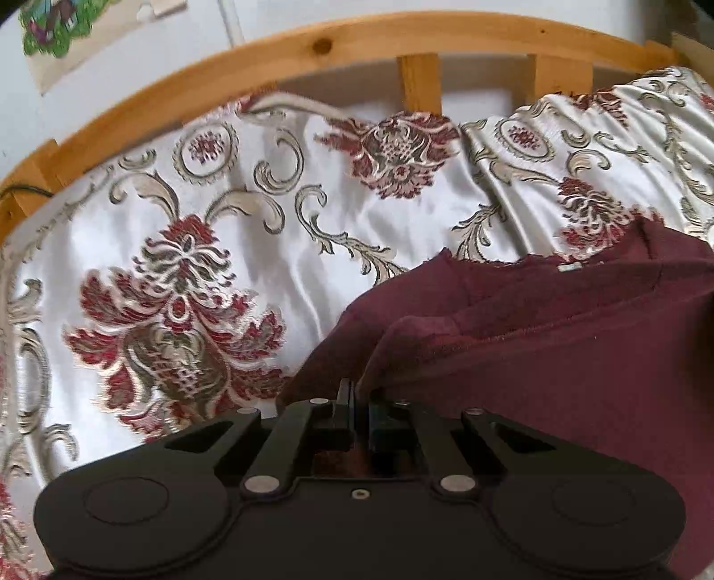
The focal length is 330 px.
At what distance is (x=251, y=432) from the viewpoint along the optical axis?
0.277ft

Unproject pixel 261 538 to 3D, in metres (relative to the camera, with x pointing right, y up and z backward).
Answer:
(-0.016, -0.038, -0.044)

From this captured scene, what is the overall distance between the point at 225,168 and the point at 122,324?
0.161m

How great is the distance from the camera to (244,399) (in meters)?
0.204

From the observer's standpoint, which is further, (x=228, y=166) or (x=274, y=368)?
(x=228, y=166)

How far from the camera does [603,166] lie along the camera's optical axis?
266 millimetres

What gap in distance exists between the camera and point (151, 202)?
0.223m

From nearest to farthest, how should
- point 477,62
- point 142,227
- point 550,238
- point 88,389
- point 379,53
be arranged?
point 88,389
point 142,227
point 550,238
point 379,53
point 477,62

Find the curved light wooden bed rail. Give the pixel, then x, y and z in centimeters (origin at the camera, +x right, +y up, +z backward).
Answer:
(321, 45), at (-4.1, 27.9, -27.2)

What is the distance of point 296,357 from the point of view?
0.226m

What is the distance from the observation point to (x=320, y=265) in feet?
0.860

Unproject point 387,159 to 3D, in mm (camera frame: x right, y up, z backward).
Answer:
(27, 152, -319)

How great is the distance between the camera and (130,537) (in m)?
0.036

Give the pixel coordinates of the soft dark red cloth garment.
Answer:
[557,338]

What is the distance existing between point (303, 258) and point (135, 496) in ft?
0.763

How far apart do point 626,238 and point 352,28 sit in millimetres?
339

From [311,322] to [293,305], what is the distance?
0.75 inches

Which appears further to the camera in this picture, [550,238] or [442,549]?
[550,238]

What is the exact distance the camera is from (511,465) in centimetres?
6.3
